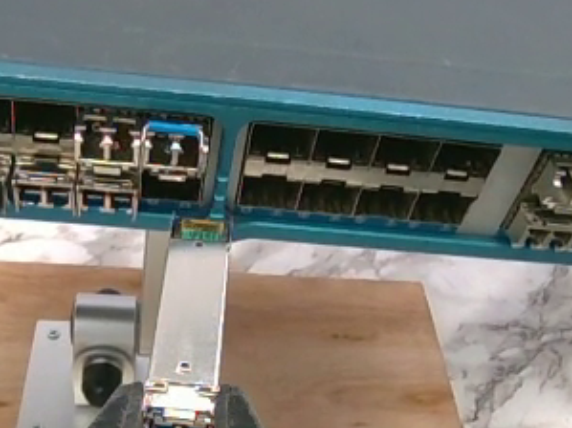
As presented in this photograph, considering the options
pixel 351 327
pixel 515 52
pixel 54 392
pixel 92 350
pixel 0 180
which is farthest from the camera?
pixel 351 327

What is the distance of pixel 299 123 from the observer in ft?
0.539

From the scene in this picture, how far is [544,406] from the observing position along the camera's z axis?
503 mm

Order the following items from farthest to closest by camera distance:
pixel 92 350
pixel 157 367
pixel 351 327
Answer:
pixel 351 327
pixel 92 350
pixel 157 367

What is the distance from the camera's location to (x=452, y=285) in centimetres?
58.4

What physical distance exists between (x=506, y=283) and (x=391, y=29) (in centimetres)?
43.9

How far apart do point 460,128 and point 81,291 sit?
38.9cm

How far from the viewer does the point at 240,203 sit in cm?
18.4

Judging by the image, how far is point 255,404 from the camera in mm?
453

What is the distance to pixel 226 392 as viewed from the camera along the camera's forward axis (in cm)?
13.7

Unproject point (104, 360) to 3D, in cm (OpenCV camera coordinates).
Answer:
(-10.1, 8.1, 40.3)

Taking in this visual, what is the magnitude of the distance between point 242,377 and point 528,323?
0.747ft

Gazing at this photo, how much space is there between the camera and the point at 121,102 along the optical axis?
0.157 meters

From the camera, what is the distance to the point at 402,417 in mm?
463

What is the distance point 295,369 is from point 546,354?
18.8cm

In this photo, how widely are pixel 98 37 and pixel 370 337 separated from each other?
14.98 inches

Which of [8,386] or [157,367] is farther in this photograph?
[8,386]

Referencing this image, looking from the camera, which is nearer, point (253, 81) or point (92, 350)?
point (253, 81)

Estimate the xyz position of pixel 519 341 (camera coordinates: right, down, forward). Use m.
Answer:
(0.167, 0.092, 0.547)

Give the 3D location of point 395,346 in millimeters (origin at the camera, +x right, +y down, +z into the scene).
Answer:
(73, 91, 510)

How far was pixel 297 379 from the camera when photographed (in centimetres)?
47.4

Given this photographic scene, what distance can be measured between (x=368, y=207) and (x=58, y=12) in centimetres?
8.6

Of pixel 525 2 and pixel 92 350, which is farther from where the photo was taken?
pixel 92 350
